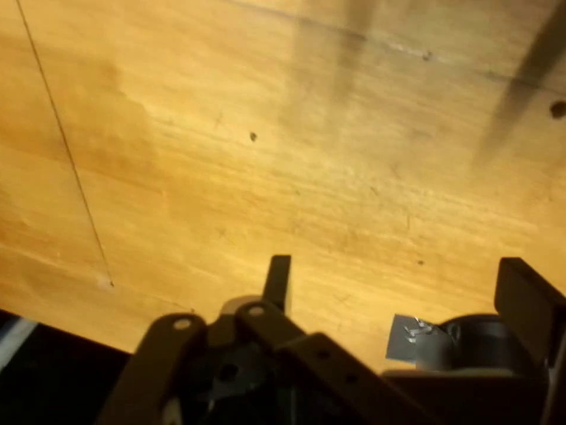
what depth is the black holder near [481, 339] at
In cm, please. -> around 30.6 centimeters
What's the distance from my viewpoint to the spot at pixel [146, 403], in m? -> around 0.086 meters
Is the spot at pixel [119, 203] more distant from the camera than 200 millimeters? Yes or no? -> yes
